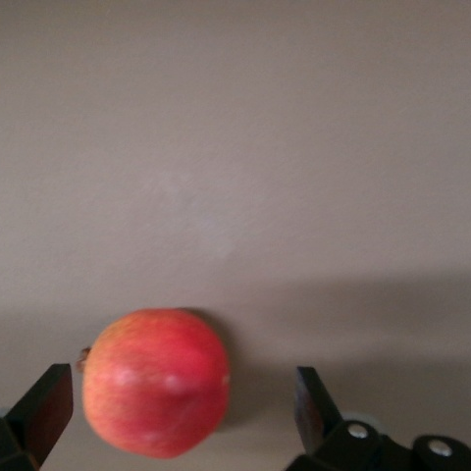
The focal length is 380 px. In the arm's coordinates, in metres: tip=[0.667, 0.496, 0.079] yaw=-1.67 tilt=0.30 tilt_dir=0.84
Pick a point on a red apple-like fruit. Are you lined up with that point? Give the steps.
Red apple-like fruit: pixel (155, 383)
Where the gripper would land: (199, 362)
Error right in the picture ~ -0.018 m
Error up in the picture ~ -0.008 m
Picture right, in the arm's axes = (cos(yaw), sin(yaw)) = (cos(-1.67), sin(-1.67)) = (-0.099, -0.995)
Picture up, in the arm's axes = (-sin(yaw), cos(yaw)) = (0.995, -0.099)
Move = error right * picture right + error up * picture up = -0.018 * (-0.099, -0.995) + (-0.008) * (0.995, -0.099) = (-0.006, 0.019) m
Target = tip + move = (0.667, 0.496) + (-0.006, 0.019) = (0.661, 0.515) m
Length of the move = sqrt((-0.006)**2 + 0.019**2) = 0.01992 m
Lined up (within 0.02 m)? 0.01992 < 0.02, so yes
